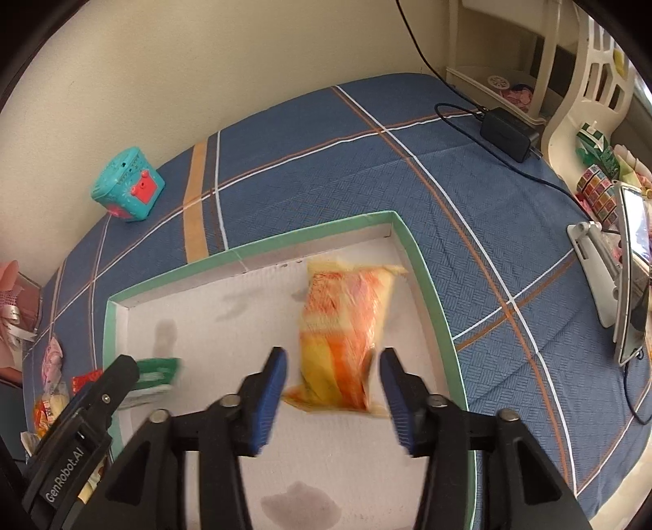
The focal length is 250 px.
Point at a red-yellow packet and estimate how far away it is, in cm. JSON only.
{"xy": [342, 317], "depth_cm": 13.0}
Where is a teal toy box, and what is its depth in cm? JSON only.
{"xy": [127, 186], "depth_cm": 21.5}
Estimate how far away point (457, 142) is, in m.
0.221
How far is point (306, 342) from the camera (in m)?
0.127
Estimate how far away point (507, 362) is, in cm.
14.0
